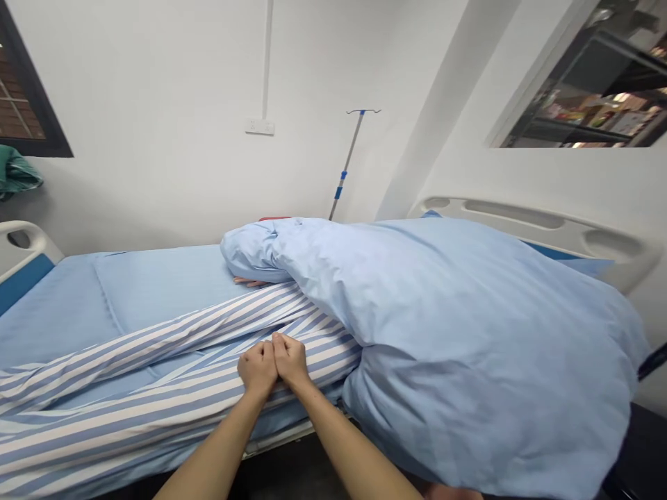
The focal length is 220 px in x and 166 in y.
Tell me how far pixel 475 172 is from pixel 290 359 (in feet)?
5.061

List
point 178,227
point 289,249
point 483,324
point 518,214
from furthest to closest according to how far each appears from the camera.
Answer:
1. point 518,214
2. point 178,227
3. point 289,249
4. point 483,324

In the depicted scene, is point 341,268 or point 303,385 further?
point 341,268

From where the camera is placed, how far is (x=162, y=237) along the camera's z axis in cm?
106.8

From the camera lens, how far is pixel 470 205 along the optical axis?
1465 millimetres

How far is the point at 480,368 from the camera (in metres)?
0.368

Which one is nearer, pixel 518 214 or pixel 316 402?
pixel 316 402

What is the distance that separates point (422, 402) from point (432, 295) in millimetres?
199

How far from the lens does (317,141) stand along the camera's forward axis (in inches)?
51.48

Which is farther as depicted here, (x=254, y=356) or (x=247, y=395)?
(x=254, y=356)

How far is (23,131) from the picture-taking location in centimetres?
68.8

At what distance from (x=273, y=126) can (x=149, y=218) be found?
1.014 metres

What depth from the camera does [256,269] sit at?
0.668m

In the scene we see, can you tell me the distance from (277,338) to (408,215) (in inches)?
62.52

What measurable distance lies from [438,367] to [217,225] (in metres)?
1.244

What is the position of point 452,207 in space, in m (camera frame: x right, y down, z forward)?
(0.632, -0.316, 1.449)

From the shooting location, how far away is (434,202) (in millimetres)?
1506

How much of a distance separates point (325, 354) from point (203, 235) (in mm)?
1107

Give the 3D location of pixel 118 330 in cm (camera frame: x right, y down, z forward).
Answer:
(-57.8, 29.7, 45.4)

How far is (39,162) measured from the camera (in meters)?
0.740

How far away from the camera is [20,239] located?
0.781 m

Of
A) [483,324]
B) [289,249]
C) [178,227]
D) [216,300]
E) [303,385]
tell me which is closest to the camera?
[303,385]

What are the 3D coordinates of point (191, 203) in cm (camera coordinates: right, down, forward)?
(-80.7, -36.1, 107.3)
